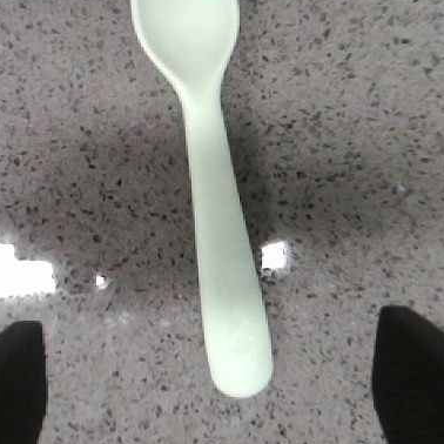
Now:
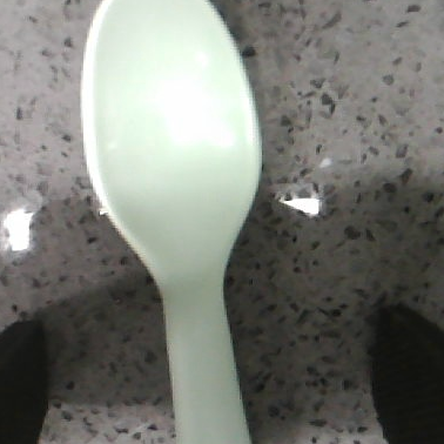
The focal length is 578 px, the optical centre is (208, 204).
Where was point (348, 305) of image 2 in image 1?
[296, 120]
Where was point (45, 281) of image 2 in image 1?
[102, 108]
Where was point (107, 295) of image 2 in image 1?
[143, 117]
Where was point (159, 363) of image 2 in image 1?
[177, 163]
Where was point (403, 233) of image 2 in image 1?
[328, 71]
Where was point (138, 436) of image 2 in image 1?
[164, 216]
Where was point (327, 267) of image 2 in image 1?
[282, 94]
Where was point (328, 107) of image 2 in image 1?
out of view
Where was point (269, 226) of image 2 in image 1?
[245, 68]
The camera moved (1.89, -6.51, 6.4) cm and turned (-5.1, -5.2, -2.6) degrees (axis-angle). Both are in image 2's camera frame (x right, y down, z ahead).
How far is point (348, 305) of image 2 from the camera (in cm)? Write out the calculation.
Same point in image 1: (296, 120)
Lens distortion: small
With the camera's turn undone = (296, 120) rotated by (5.1, 5.2, 2.6) degrees = (358, 70)
Disparity in y = 70 - 305 = -235 px
Pixels from centre = 70 - 204 = -134 px
Depth = (focal length * move down - pixels from centre * move ahead) / disparity = (578 * (-6.51) - (-134) * 6.4) / (-235) = (-3762.78 - (-857.6)) / (-235) = -2905.18 / (-235) = 12.4 cm
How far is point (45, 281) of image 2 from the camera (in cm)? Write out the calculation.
Same point in image 1: (102, 108)
Lens distortion: small
With the camera's turn undone = (102, 108) rotated by (5.1, 5.2, 2.6) degrees = (160, 52)
Disparity in y = 52 - 281 = -229 px
Pixels from centre = 52 - 204 = -152 px
Depth = (focal length * move down - pixels from centre * move ahead) / disparity = (578 * (-6.51) - (-152) * 6.4) / (-229) = (-3762.78 - (-972.8)) / (-229) = -2789.98 / (-229) = 12.2 cm
